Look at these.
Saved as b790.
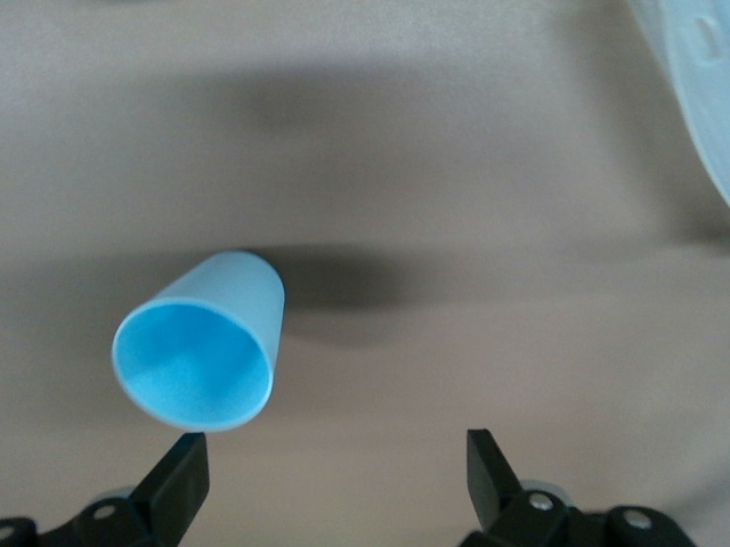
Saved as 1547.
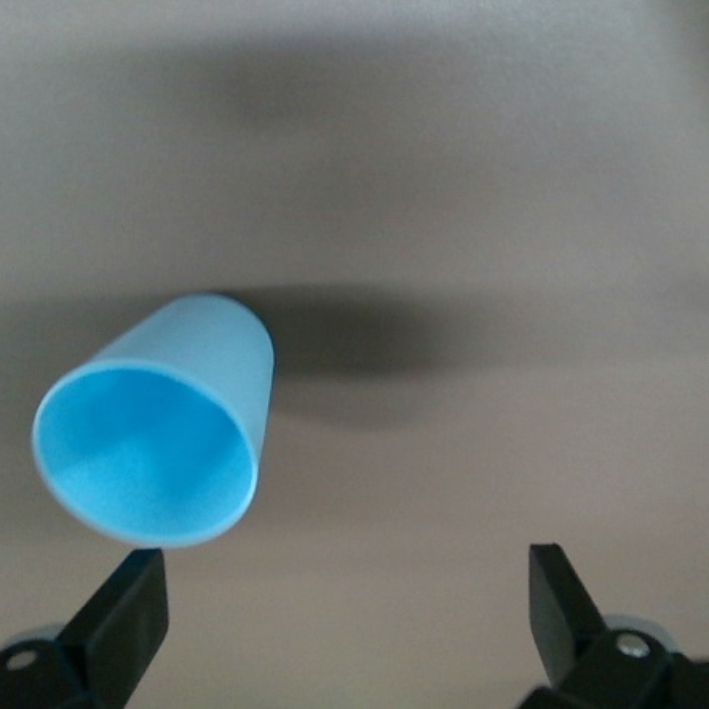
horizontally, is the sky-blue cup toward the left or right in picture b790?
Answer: left
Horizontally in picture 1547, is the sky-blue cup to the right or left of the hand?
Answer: left
